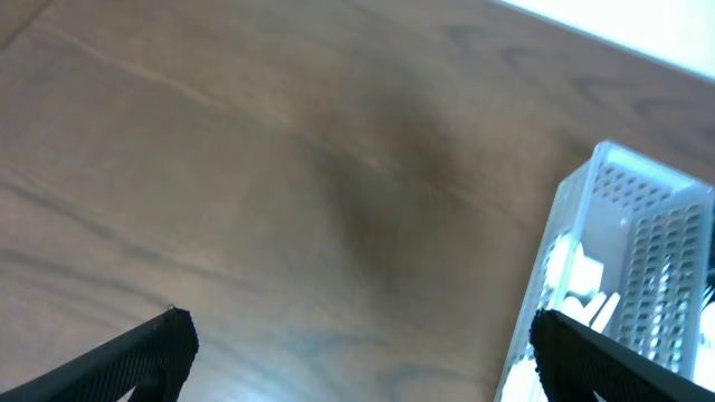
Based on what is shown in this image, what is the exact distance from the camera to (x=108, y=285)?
37.6cm

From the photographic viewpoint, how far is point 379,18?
0.528 metres

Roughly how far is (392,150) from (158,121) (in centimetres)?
29.1

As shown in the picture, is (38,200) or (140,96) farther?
(140,96)

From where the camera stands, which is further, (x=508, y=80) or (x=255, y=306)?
(x=508, y=80)

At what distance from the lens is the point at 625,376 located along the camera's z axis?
62 mm

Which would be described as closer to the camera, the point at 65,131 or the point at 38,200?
the point at 38,200

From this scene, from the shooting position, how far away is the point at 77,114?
434 mm

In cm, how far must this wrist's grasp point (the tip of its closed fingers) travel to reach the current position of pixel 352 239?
32.2

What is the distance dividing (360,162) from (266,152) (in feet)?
0.377

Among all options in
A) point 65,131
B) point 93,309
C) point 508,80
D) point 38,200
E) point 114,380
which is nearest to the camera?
point 114,380

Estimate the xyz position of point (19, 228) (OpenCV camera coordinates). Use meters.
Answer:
(-0.366, 0.029, 0.386)

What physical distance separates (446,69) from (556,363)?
485 millimetres

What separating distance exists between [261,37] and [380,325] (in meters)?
0.407

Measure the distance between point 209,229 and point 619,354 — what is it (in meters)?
0.402

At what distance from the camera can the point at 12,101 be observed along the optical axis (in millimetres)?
432

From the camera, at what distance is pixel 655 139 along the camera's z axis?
0.503 m

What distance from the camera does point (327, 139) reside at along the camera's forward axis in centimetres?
45.6

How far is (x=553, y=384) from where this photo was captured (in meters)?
0.085

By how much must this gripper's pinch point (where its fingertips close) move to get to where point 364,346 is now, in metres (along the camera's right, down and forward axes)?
(0.006, 0.119, 0.286)

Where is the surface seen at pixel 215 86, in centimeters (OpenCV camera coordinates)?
(-18.7, -14.8, 46.5)

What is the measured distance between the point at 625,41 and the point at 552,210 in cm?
32.3

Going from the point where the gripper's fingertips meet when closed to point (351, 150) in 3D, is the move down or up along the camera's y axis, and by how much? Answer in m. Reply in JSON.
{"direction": "up", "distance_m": 0.098}

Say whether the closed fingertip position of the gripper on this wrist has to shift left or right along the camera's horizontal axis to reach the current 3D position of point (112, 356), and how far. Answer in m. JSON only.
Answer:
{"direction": "left", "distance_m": 0.045}

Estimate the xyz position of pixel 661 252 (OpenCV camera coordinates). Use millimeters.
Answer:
(327, 56, 389)

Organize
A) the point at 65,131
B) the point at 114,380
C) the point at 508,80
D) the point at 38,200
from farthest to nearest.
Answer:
the point at 508,80 > the point at 65,131 > the point at 38,200 > the point at 114,380

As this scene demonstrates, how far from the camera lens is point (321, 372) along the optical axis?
369 millimetres
